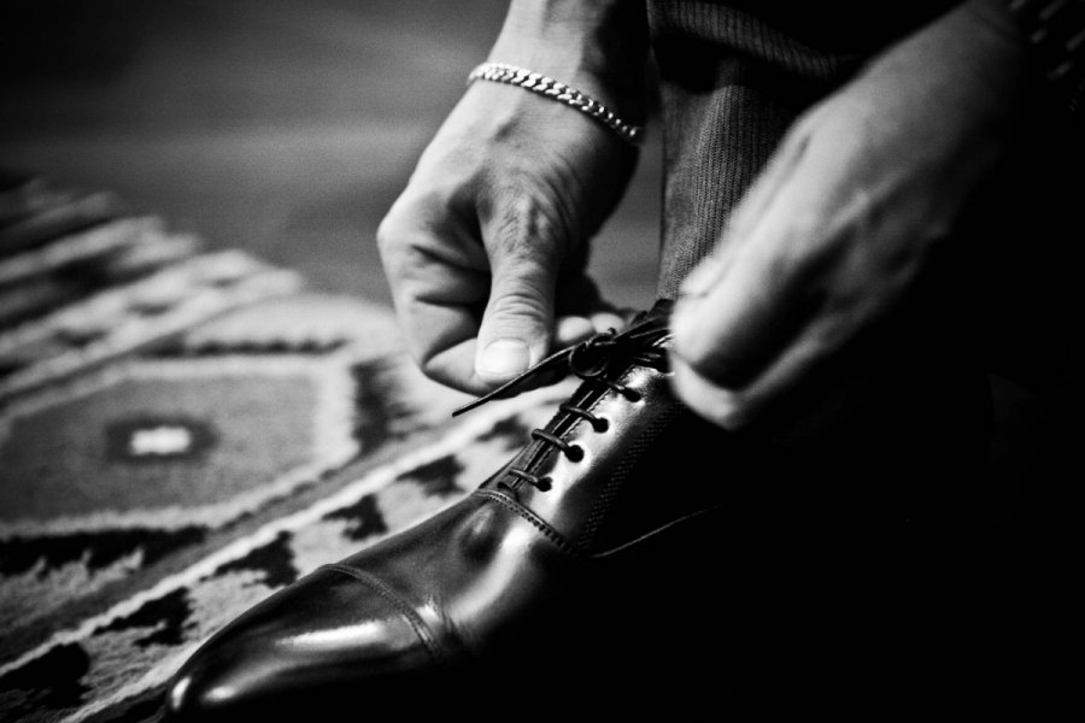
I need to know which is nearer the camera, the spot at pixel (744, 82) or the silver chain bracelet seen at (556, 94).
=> The spot at pixel (744, 82).
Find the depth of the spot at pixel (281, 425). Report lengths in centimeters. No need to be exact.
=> 48 cm.
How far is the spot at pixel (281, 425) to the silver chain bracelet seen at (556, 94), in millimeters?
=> 225 mm.
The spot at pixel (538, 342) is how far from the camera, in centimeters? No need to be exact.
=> 33 cm.
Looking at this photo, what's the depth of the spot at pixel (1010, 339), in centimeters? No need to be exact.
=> 28 cm.
